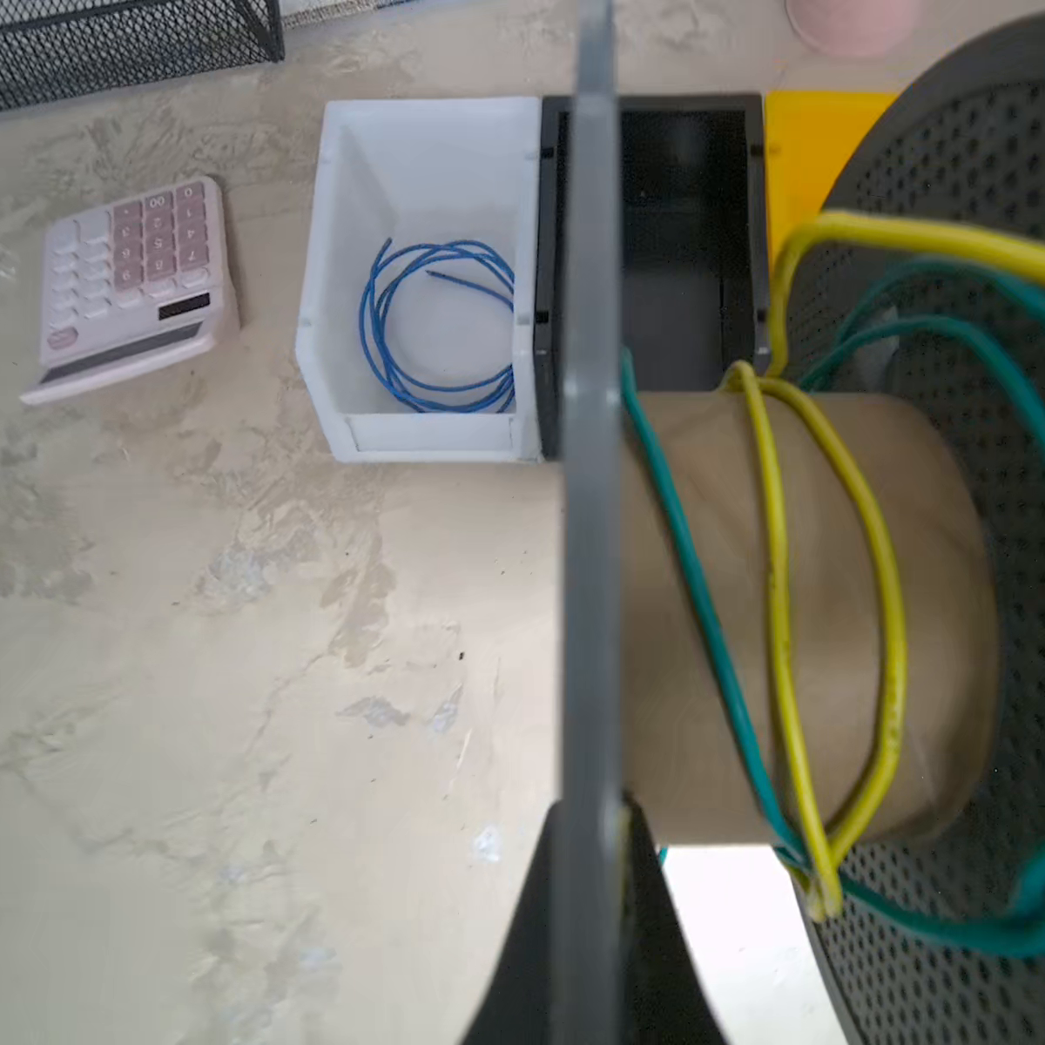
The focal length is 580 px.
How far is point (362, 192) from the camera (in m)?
0.344
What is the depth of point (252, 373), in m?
0.384
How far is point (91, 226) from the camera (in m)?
0.392
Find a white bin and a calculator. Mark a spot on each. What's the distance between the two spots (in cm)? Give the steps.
White bin: at (428, 171), depth ≈ 34.9 cm
Calculator: at (138, 288), depth ≈ 37.3 cm
Offset across the image ≈ 20.0 cm
Depth offset = 37.3 − 34.9 = 2.4 cm
Distance = √(offset across the image² + depth offset²) = √(20.0² + 2.4²) = 20.1 cm
